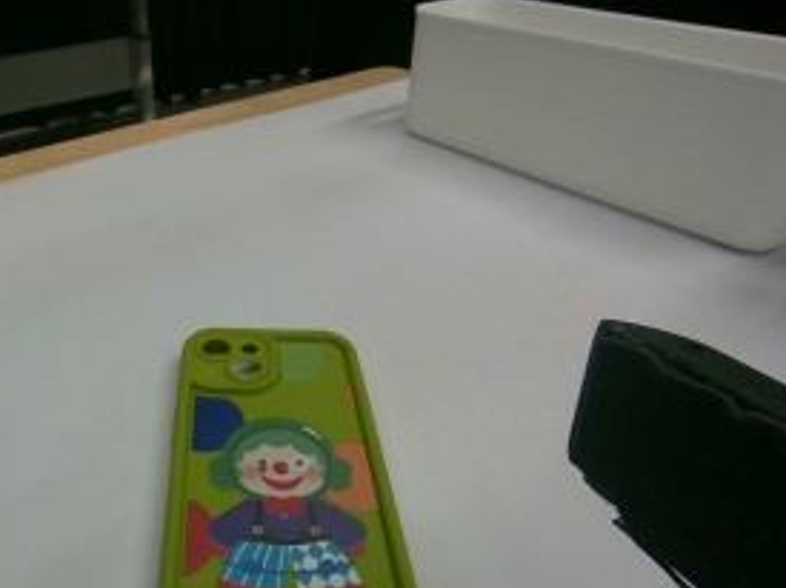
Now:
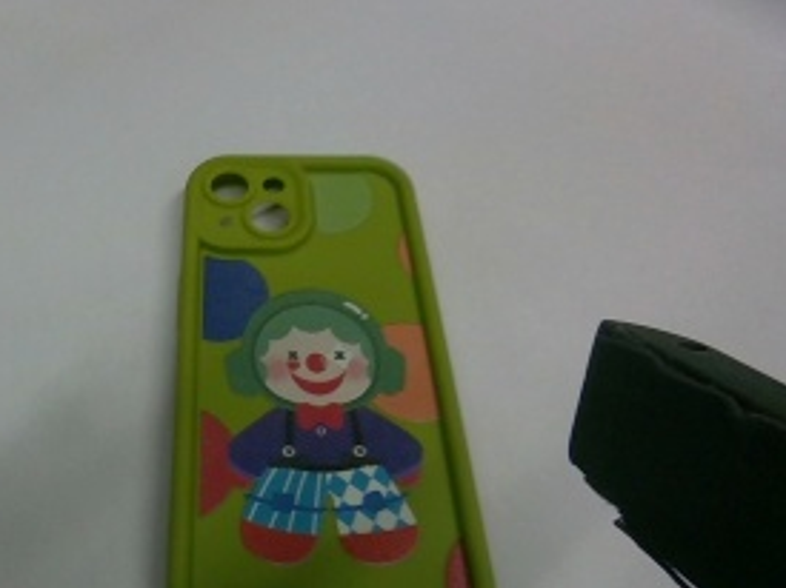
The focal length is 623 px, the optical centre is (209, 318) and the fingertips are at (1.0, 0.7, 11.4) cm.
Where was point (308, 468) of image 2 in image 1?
[273, 542]
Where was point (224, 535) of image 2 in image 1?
out of view
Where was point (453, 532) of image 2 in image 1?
out of view
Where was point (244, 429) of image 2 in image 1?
[222, 514]
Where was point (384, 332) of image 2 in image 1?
[334, 447]
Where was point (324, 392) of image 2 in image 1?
[286, 488]
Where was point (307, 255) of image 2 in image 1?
[275, 395]
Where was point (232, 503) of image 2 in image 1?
[211, 567]
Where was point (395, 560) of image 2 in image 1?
out of view
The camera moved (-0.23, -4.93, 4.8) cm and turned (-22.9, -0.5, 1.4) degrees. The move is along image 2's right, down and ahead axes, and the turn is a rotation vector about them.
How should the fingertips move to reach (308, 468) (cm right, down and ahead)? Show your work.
Same point in image 1: (273, 542)
Lens distortion: small
Corrected for the turn = (273, 542) rotated by (22.9, 0.5, -1.4) degrees = (277, 283)
Parallax in y = 283 − 468 = -185 px
Pixels from centre = 283 − 318 = -35 px
Depth = (focal length × move down − pixels from centre × move ahead) ÷ parallax = (623 × (-4.93) − (-35) × 4.8) ÷ (-185) = (-3071.39 − (-168)) ÷ (-185) = -2903.39 ÷ (-185) = 15.7 cm
Right of the camera = (x − centre x) × depth ÷ focal length = (308 − 209) × 15.7 ÷ 623 = 2.5 cm
Down from the camera = (y − centre y) × depth ÷ focal length = (468 − 318) × 15.7 ÷ 623 = 3.8 cm
From the fingertips = (right, down, depth) − fingertips = (2.5, 3.8, 15.7) − (1.0, 0.7, 11.4) = (1.5, 3.1, 4.3) cm
Would closing now pinch that exact spot? no
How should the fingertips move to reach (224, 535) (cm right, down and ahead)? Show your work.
Same point in image 1: out of view, so can't triangulate
Estimated depth ≈ 15.0 cm
Right of the camera = (x − centre x) × depth ÷ focal length = (224 − 209) × 15.0 ÷ 623 = 0.4 cm
Down from the camera = (y − centre y) × depth ÷ focal length = (535 − 318) × 15.0 ÷ 623 = 5.2 cm
From the fingertips = (right, down, depth) − fingertips = (0.4, 5.2, 15.0) − (1.0, 0.7, 11.4) = (-0.6, 4.5, 3.6) cm
Would closing now pinch that exact spot? no
